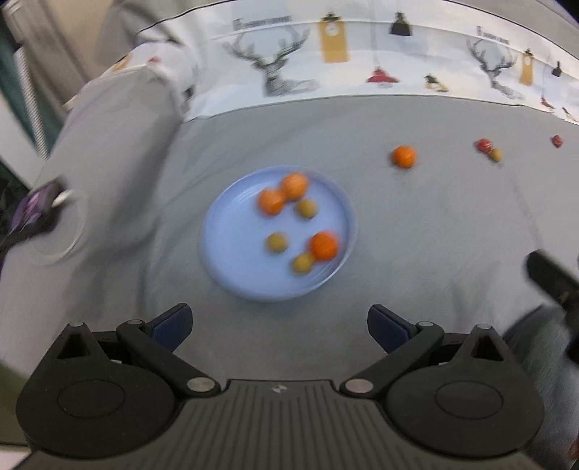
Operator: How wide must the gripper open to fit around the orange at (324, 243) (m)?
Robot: ~0.035 m
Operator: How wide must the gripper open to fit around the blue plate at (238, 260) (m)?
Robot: ~0.205 m
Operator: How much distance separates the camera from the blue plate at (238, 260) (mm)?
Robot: ~350 mm
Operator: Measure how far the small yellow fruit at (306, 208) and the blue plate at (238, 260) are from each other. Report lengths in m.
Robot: ~0.114 m
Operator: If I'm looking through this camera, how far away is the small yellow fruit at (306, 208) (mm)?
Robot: ~359 mm
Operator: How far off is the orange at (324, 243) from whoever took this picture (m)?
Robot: ~0.322 m
